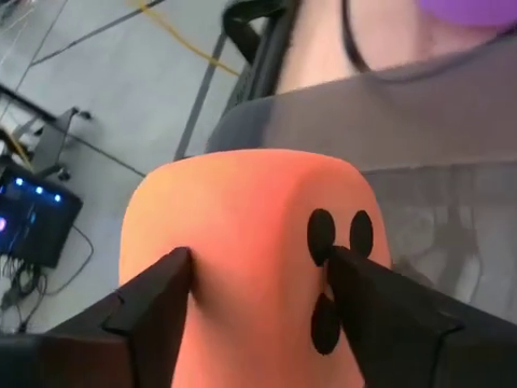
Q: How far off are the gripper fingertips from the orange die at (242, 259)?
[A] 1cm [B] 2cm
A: B
